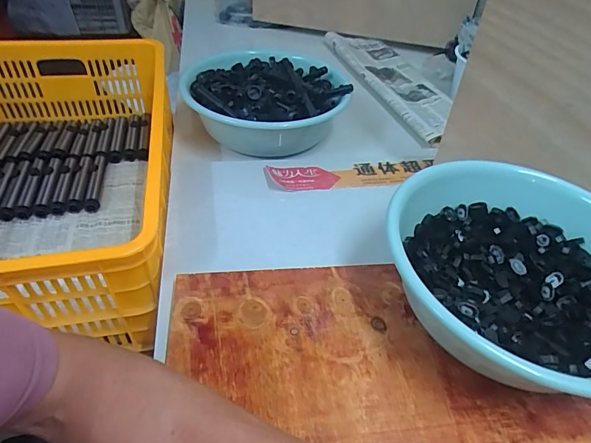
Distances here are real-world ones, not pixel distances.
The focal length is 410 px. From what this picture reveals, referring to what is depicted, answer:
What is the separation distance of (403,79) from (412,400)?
0.775 metres

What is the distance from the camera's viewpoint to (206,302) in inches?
17.99

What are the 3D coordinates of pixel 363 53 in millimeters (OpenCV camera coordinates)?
(183, -447, 1085)

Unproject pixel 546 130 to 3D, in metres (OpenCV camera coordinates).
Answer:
(0.311, -0.113, 0.503)

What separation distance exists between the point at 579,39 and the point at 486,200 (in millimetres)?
207

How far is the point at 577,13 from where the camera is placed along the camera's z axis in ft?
1.485

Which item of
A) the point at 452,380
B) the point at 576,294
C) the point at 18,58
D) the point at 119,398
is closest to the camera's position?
the point at 119,398

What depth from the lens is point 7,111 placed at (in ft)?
2.833

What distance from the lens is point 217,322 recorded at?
0.440 metres

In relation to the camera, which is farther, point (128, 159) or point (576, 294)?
point (128, 159)

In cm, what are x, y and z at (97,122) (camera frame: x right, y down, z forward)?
(-44.0, -21.9, 91.3)

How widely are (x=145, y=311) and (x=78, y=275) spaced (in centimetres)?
10.4

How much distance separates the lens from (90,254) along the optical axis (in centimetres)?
43.2

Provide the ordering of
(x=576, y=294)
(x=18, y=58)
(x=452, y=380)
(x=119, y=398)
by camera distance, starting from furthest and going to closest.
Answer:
1. (x=18, y=58)
2. (x=576, y=294)
3. (x=452, y=380)
4. (x=119, y=398)

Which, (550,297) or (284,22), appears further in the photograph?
(284,22)

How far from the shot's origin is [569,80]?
47.3cm

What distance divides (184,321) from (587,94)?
1.699 ft

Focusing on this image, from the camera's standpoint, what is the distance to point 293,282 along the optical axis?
48.3cm

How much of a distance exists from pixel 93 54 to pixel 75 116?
158 mm

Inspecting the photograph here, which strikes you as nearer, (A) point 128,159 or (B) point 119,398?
(B) point 119,398

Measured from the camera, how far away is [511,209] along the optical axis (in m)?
0.537

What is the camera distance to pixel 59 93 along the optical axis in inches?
33.69

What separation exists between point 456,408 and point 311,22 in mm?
1112
